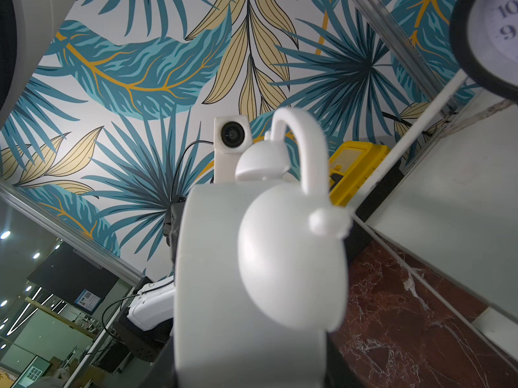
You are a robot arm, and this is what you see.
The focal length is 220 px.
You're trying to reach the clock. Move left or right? right
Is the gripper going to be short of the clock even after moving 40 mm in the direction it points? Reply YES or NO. YES
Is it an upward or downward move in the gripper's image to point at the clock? up
